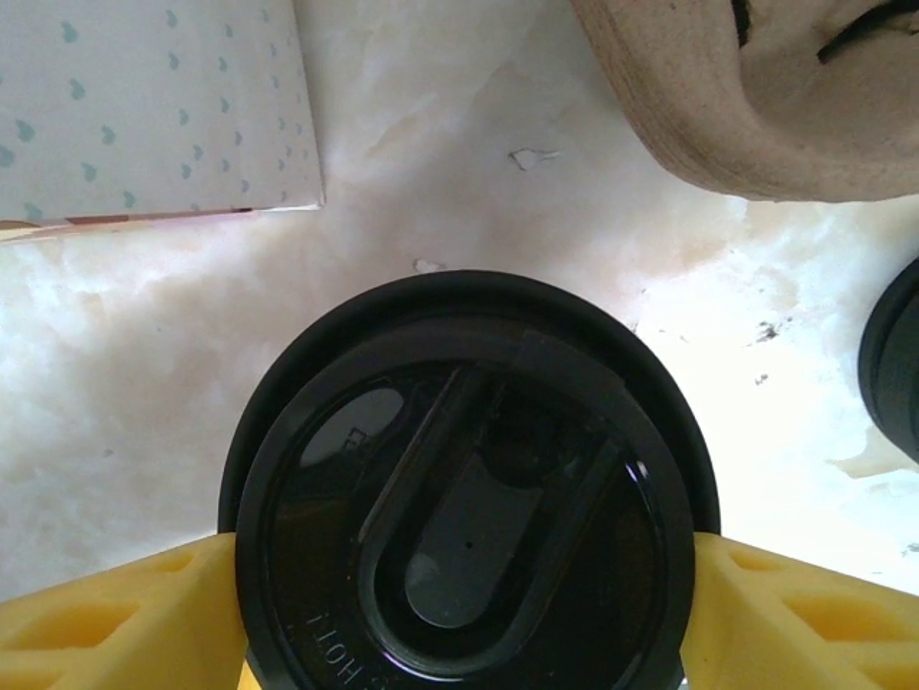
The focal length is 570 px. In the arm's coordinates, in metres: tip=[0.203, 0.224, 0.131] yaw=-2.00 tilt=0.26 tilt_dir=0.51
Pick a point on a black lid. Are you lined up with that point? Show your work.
Black lid: pixel (474, 503)
Going straight down, the gripper lands at: (463, 564)
Gap right in the image ≈ 0.001 m
Gap up in the image ≈ 0.012 m
Image right, in the arm's axes = (cos(yaw), sin(yaw)) = (cos(-2.00), sin(-2.00)) = (-0.416, -0.909)
Image up, in the arm's axes = (-sin(yaw), cos(yaw)) = (0.909, -0.416)
Move = gap right × image right + gap up × image up = 0.001 × (-0.416, -0.909) + 0.012 × (0.909, -0.416) = (0.010, -0.006) m
Target = tip + move = (0.203, 0.224) + (0.010, -0.006) = (0.213, 0.218) m
Distance to move = √(0.010² + (-0.006)²) = 0.012 m
Lined up (within 0.02 m)? 0.012 < 0.02, so yes
